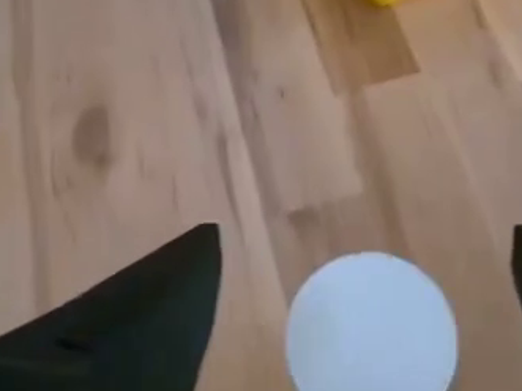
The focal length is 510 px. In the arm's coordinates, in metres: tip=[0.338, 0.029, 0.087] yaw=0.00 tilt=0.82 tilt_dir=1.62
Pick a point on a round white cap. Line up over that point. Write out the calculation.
Round white cap: at (372, 341)
Spot straight below the gripper: (373, 277)
Offset right in the picture ~ -0.001 m
Offset up in the picture ~ -0.017 m
Picture right, in the arm's axes = (cos(yaw), sin(yaw)) = (cos(0.00), sin(0.00)) = (1.000, 0.000)
Picture up, in the arm's axes = (-sin(yaw), cos(yaw)) = (0.000, 1.000)
Move = offset right * picture right + offset up * picture up = -0.001 * (1.000, 0.000) + (-0.017) * (0.000, 1.000) = (-0.001, -0.017) m
New position = tip + move = (0.338, 0.029) + (-0.001, -0.017) = (0.337, 0.012) m
Length of the move = sqrt((-0.001)**2 + (-0.017)**2) = 0.017 m
Already lined up (within 0.02 m)? 0.017 < 0.02, so yes
